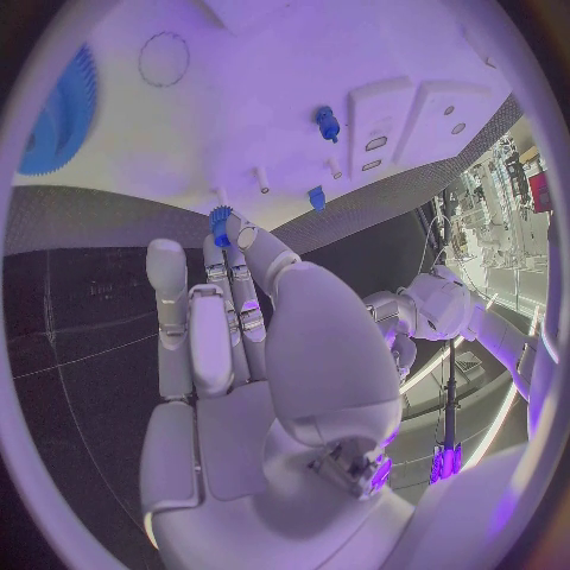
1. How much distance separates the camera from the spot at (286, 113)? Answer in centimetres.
8.4 centimetres.
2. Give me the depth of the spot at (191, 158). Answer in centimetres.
9.1 centimetres.
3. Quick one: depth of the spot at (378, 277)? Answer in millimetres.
625 millimetres.
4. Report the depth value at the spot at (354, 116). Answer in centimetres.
8.7 centimetres.
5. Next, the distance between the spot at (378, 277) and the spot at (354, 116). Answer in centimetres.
66.1 centimetres.
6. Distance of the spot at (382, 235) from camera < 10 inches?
No.
